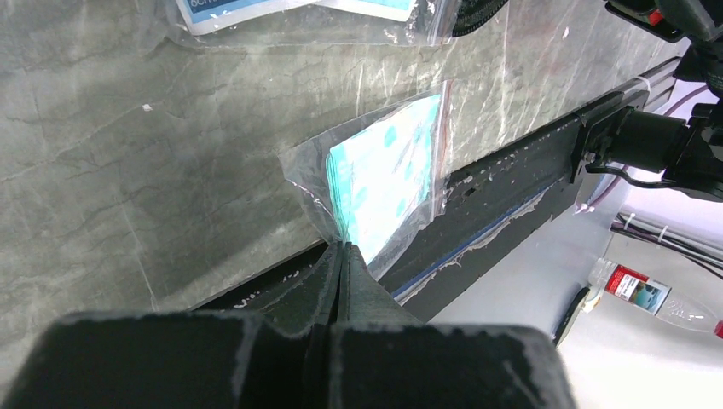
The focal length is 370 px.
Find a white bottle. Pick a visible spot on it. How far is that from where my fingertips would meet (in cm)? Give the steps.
Where the fingertips would meet: at (345, 250), depth ≈ 14.9 cm
White bottle: at (646, 293), depth ≈ 69.6 cm
Forward = object depth − fingertip depth = 69.6 − 14.9 = 54.7 cm
Right of the fingertips ≈ 55.4 cm
Down from the fingertips ≈ 14.9 cm
Total distance = √(forward² + right² + down²) = √(54.7² + 55.4² + 14.9²) = 79.3 cm
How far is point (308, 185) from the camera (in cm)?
14.2
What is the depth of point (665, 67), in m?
0.525
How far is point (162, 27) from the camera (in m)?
0.107
